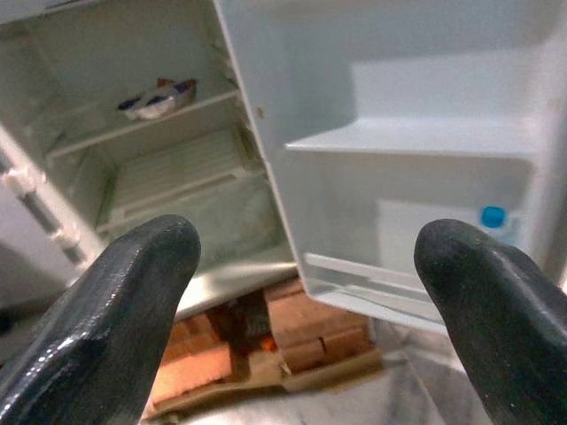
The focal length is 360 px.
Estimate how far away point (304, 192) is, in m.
0.55
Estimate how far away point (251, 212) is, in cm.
82.9
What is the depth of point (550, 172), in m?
0.36
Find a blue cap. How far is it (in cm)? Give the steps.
Pixel: (493, 217)
Edge pixels: (492, 228), (494, 206)
Apparent size = sqrt((494 - 492)^2 + (228 - 206)^2) = 22 px
Actual size: about 3.0 cm
Distance from the camera = focal length * actual size / apparent size = 360 * 3.0 / 22 = 49.1 cm
